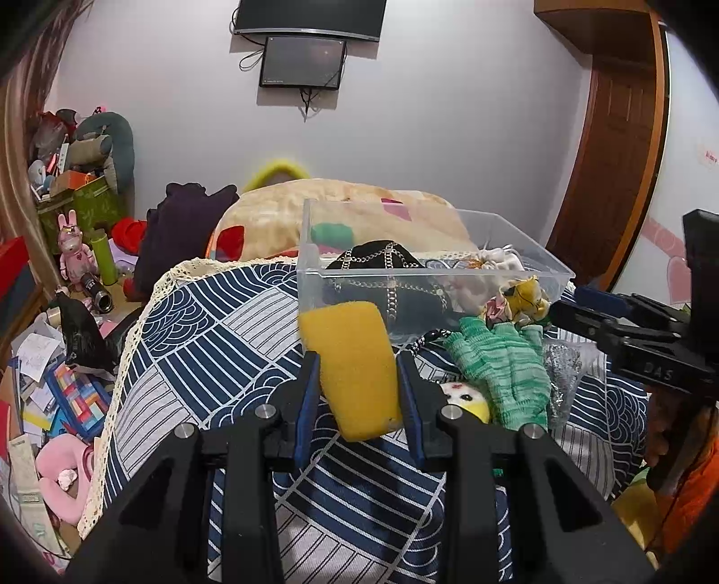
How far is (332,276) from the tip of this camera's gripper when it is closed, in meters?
0.061

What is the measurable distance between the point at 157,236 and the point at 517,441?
2.417 feet

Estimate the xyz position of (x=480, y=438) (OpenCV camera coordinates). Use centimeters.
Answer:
(3.3, 4.0, 6.2)

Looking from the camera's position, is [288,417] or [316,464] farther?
[316,464]

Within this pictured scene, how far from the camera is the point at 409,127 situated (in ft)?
4.421

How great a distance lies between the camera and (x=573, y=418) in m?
0.161

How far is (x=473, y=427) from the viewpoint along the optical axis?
0.067m

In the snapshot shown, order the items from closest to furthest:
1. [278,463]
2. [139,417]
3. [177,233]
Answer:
1. [278,463]
2. [139,417]
3. [177,233]

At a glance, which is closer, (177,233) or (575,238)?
(177,233)

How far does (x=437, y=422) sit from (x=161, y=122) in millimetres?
1691

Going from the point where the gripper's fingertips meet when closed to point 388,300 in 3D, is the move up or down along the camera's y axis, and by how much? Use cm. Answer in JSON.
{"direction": "up", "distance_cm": 2.8}

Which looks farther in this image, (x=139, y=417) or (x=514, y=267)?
(x=514, y=267)

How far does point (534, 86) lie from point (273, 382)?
2.226 meters

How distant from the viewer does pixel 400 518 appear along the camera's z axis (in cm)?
11.6

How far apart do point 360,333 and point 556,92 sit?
7.821ft

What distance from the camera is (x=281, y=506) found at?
4.59 inches

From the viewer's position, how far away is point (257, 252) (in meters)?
0.539

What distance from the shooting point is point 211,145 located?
45.67 inches

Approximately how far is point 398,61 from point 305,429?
1.642m

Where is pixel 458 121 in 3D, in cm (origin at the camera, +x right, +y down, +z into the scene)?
(59.1, -101.5, 136.1)

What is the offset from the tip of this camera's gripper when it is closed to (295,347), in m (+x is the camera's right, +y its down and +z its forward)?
(-0.051, 0.011, 0.085)

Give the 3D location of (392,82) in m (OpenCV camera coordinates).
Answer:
(0.173, -1.115, 1.168)

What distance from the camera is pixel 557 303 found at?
0.514 ft

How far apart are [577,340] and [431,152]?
1.523 m

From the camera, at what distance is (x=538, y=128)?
1.442 metres

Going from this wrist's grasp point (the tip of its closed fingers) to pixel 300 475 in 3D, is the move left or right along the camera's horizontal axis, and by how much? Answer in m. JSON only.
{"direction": "left", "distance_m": 0.035}

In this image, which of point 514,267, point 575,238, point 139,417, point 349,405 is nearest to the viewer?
point 349,405
